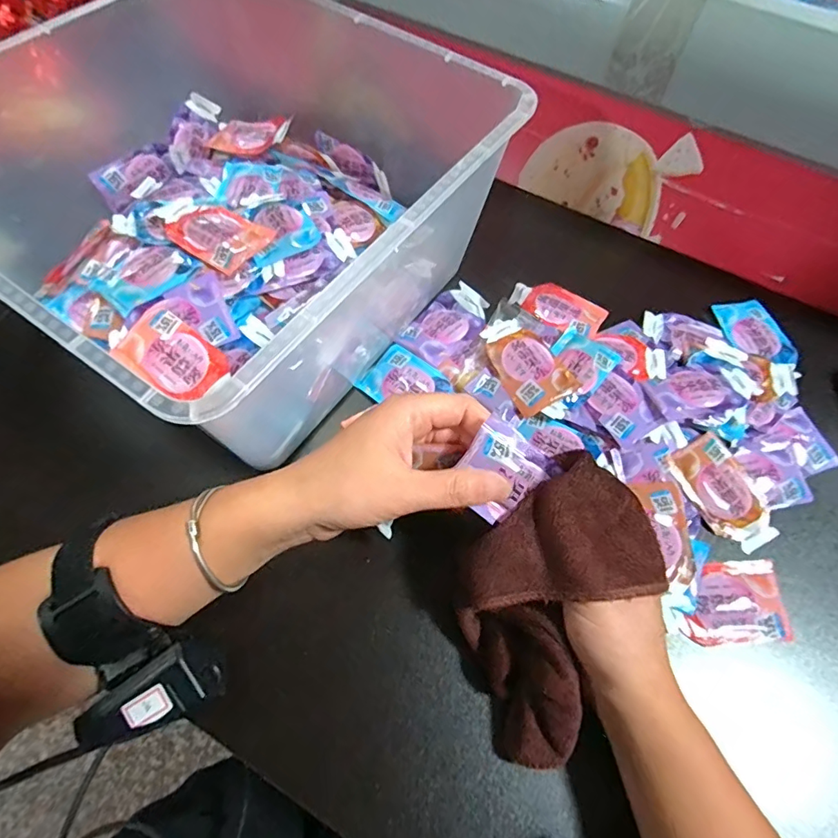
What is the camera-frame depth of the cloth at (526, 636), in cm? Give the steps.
Edges: (639, 501), (495, 751)
Real size parallel to the image plane ≈ 15.1 cm
Apparent size = √((639 − 495)² + (751 − 501)²) = 289 px
Focal length ≈ 490 px
Distance = focal length × real size / apparent size = 490 × 15.1 / 289 = 25.6 cm
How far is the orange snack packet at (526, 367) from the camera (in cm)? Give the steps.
Edges: (489, 336), (536, 414)
Real size parallel to the image plane ≈ 6.9 cm
Apparent size = √((536 − 489)² + (414 − 336)²) = 91 px
Distance = focal length × real size / apparent size = 490 × 6.9 / 91 = 37.2 cm
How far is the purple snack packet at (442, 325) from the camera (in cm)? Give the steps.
Edges: (479, 294), (419, 357)
Real size parallel to the image plane ≈ 7.0 cm
Apparent size = √((479 − 419)² + (357 − 294)²) = 87 px
Distance = focal length × real size / apparent size = 490 × 7.0 / 87 = 39.4 cm
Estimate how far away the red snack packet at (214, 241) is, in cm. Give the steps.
Edges: (164, 226), (276, 234)
Real size parallel to the image plane ≈ 8.0 cm
Apparent size = √((276 − 164)² + (234 − 226)²) = 112 px
Distance = focal length × real size / apparent size = 490 × 8.0 / 112 = 35.0 cm
